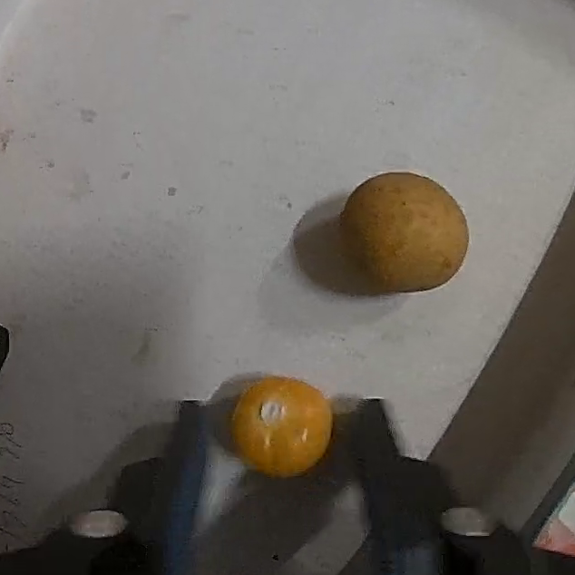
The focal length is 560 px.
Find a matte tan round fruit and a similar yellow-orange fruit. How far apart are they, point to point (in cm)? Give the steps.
Matte tan round fruit: pixel (406, 229), depth ~ 10.6 cm
Similar yellow-orange fruit: pixel (280, 418), depth ~ 11.2 cm
Difference across the image ~ 4.5 cm
Depth difference = 11.2 - 10.6 = 0.6 cm
Straight-line distance = sqrt(difference across the image**2 + depth difference**2) = sqrt(4.5**2 + 0.6**2) = 4.5 cm
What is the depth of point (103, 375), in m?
0.145
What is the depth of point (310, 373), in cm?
13.2
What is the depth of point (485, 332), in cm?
12.4
